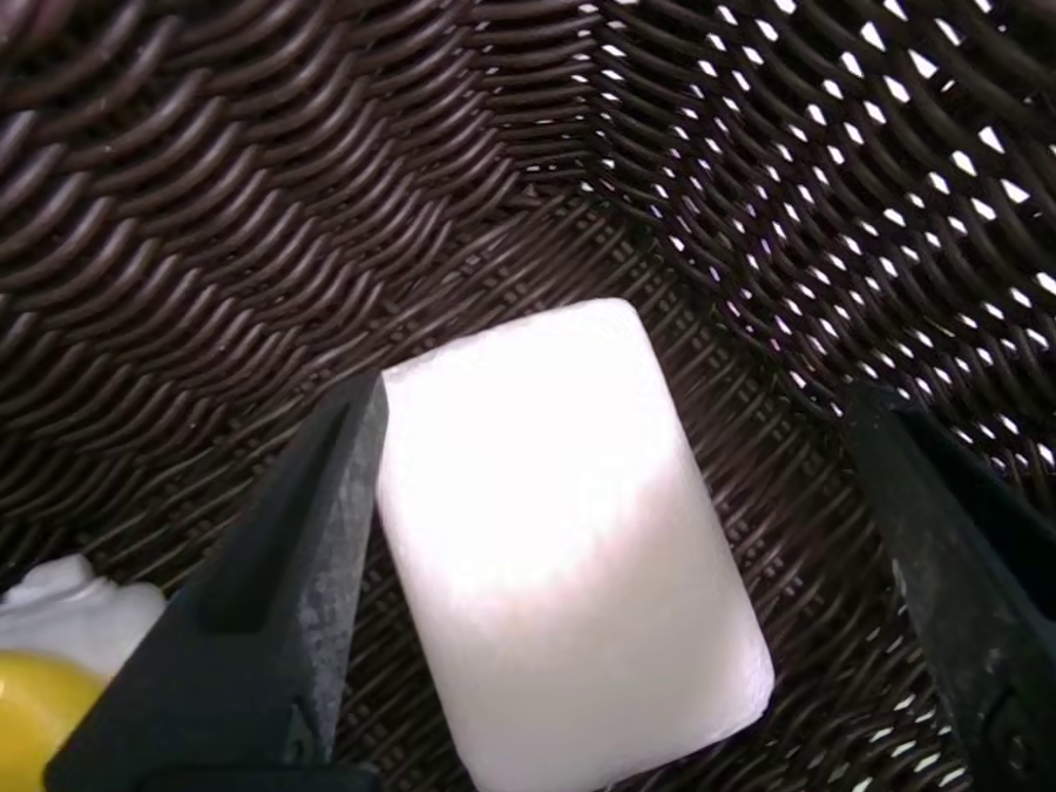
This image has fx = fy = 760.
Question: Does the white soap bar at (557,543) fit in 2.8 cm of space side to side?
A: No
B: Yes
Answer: A

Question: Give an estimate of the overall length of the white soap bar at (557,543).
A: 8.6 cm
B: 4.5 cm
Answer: A

